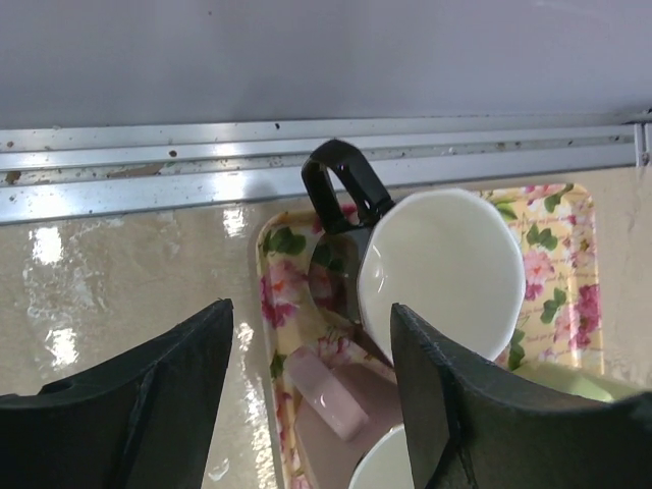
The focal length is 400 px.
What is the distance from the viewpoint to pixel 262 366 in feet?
0.844

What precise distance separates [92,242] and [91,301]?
0.107 ft

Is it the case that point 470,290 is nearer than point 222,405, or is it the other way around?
point 470,290

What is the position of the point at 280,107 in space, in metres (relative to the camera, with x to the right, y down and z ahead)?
(-0.035, -0.096, 0.270)

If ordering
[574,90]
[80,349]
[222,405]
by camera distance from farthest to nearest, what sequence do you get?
[574,90]
[222,405]
[80,349]

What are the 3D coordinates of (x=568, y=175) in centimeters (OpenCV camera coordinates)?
(21.6, -6.6, 36.0)

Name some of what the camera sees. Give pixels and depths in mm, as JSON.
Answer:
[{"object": "floral mat", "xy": [550, 274], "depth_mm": 343}, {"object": "black cup", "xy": [360, 181], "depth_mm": 166}]

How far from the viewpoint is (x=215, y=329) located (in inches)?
4.98

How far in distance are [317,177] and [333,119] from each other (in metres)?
0.124

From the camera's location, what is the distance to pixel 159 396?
8.5cm

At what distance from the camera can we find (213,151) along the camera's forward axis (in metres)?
0.264

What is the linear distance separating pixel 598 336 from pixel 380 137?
0.263 metres

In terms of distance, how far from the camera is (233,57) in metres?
0.192

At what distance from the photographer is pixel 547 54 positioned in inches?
9.44

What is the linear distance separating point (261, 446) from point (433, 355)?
0.206 m

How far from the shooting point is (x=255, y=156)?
27.4cm

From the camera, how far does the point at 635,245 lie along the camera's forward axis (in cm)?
39.1

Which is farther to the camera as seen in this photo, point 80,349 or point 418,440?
point 80,349
